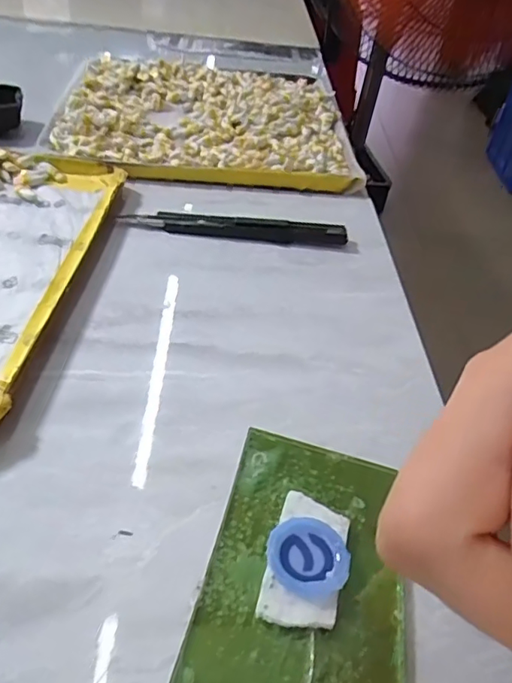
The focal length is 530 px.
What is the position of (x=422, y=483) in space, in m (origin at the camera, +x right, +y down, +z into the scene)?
(0.031, 0.027, 0.099)

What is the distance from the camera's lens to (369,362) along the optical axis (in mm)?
271

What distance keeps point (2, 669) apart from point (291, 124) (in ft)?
1.416

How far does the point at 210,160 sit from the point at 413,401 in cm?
24.7

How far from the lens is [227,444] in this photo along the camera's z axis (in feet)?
0.723

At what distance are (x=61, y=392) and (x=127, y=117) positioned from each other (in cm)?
29.2

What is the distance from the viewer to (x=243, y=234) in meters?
0.339

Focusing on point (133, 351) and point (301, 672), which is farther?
point (133, 351)

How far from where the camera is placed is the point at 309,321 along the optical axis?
0.947 feet

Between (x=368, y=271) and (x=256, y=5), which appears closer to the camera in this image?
(x=368, y=271)

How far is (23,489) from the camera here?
0.193 m

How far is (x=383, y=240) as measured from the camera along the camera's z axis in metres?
0.361

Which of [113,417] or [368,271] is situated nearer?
[113,417]

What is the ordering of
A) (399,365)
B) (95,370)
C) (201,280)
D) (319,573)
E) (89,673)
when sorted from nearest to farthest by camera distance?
(89,673) → (319,573) → (95,370) → (399,365) → (201,280)

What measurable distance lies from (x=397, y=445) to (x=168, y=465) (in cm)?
9.8

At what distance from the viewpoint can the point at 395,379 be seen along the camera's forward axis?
0.262 m

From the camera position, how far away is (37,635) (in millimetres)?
156

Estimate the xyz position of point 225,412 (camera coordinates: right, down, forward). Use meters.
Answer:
(-0.014, 0.032, 0.235)

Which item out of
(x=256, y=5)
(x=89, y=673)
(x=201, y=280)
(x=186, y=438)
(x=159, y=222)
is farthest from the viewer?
(x=256, y=5)

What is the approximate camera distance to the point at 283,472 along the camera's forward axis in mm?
208

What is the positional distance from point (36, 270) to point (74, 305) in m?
0.034

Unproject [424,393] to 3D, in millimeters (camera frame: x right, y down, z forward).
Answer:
(80, 25, 252)

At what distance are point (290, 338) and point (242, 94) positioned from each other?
1.028 ft
